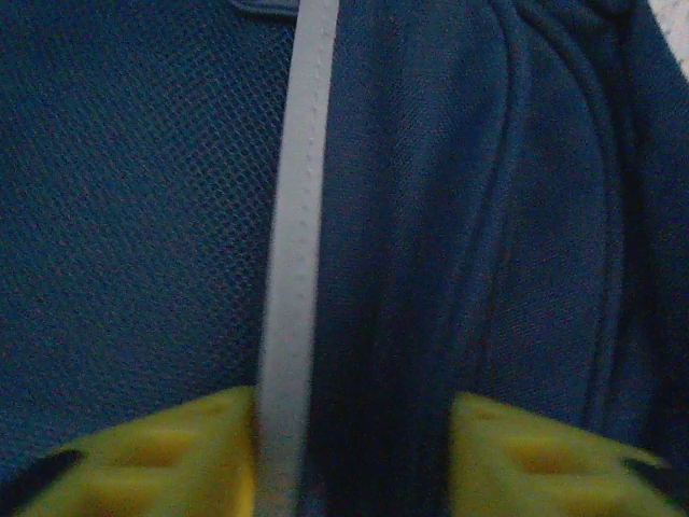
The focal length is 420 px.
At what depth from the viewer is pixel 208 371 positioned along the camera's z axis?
0.284 ft

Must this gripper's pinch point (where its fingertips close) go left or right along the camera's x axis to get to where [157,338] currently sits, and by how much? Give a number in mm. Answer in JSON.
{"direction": "left", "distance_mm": 40}

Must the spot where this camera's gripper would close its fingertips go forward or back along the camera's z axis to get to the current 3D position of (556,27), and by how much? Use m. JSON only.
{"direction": "forward", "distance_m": 0.023}

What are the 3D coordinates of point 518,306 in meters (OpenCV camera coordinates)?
(0.041, 0.011, 0.099)

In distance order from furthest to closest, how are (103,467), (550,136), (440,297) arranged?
(550,136), (440,297), (103,467)

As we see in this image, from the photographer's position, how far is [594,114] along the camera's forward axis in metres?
0.114

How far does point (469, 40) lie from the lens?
104 millimetres

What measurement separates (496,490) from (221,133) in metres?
0.090

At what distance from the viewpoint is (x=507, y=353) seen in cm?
9.7

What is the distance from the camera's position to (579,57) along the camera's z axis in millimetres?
115

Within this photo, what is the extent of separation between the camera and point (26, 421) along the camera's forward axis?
0.091m

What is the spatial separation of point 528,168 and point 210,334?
8.6 centimetres

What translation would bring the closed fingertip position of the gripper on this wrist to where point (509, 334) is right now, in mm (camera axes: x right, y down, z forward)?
(37, -16, 4)

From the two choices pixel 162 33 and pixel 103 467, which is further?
pixel 162 33

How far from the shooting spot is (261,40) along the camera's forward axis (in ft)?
0.333

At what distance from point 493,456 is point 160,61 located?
0.110 meters

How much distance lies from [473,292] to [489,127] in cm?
3.7

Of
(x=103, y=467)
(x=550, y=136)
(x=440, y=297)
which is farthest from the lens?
(x=550, y=136)

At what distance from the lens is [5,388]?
9.2 cm

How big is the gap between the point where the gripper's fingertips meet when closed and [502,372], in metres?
0.036

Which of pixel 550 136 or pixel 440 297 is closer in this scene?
pixel 440 297

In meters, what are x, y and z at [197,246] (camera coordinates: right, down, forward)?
(-0.031, -0.003, 0.090)

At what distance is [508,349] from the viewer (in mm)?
97

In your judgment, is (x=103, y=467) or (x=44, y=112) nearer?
(x=103, y=467)

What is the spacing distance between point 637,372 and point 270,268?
0.095m

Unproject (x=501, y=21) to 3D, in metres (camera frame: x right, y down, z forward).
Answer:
(0.041, -0.062, 0.108)
